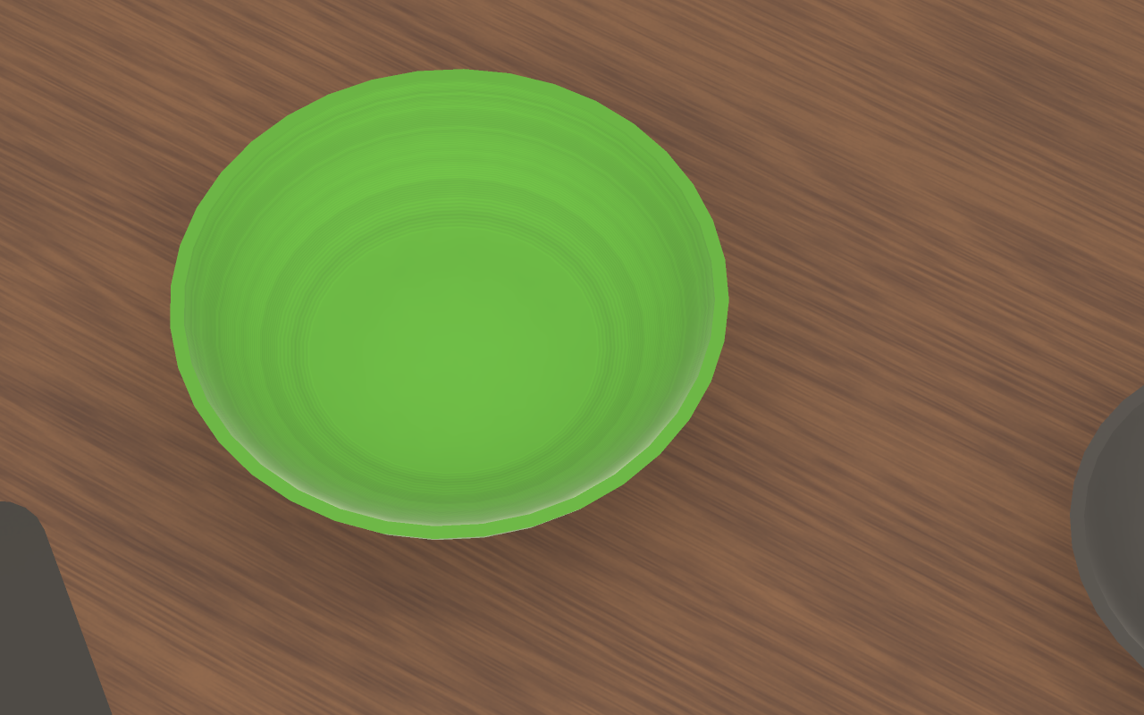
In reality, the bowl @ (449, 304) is twelve centimetres wide.
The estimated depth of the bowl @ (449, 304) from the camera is sixty-nine centimetres.
